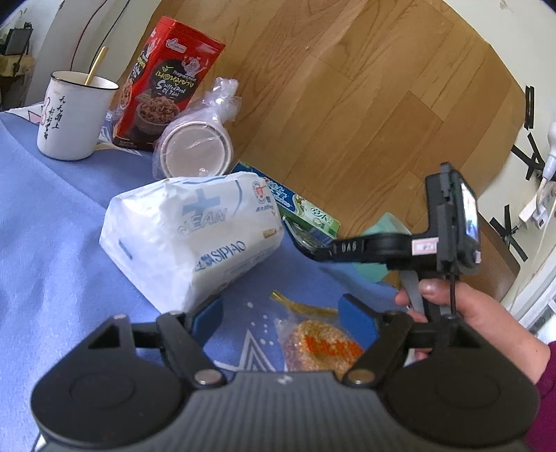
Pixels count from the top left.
Is pixel 438,165 more than 0.25 metres from where the picture was taken?
Answer: yes
Which is further into the scene, pixel 161,241 or pixel 331,61?
Answer: pixel 331,61
What is the distance between the camera and pixel 338,93?
Answer: 0.384 metres
What is the distance between the camera and pixel 231,187?
Answer: 0.179 metres
